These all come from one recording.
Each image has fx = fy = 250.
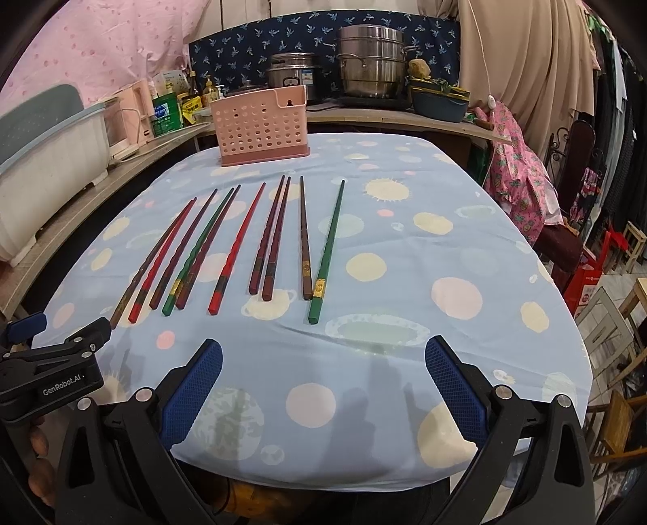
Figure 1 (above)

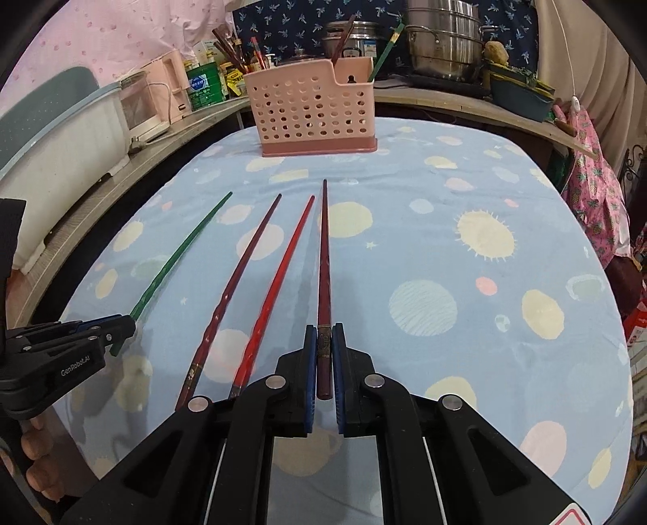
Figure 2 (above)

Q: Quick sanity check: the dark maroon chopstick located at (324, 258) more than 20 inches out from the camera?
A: no
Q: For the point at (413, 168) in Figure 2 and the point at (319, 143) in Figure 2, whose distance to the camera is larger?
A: the point at (319, 143) in Figure 2
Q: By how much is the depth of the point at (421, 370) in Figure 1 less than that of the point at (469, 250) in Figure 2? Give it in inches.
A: 1.7 inches
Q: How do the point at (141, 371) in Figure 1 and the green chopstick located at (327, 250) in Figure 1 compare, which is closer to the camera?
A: the point at (141, 371) in Figure 1
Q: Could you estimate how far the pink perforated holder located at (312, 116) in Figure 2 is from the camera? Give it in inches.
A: 12.2 inches
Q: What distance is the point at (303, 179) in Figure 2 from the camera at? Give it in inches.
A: 11.6 inches
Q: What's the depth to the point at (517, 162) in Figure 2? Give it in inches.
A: 11.8 inches
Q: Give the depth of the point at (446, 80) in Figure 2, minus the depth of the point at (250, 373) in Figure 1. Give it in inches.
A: 15.8 inches
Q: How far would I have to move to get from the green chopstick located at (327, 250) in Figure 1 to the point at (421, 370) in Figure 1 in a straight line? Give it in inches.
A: 5.5 inches
